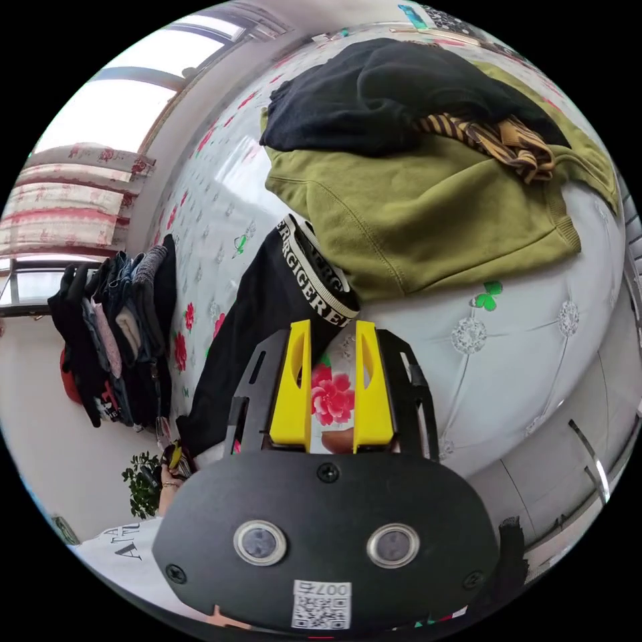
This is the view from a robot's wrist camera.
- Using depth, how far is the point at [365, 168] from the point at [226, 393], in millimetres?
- Looks like 408 millimetres.
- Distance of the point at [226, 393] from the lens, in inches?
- Depth: 12.4 inches.
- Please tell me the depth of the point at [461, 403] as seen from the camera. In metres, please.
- 0.129 metres.
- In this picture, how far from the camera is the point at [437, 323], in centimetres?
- The camera is 14.4 centimetres from the point at [437, 323].
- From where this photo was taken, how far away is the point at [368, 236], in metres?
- Somewhere near 0.146 metres.
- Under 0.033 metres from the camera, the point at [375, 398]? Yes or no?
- no
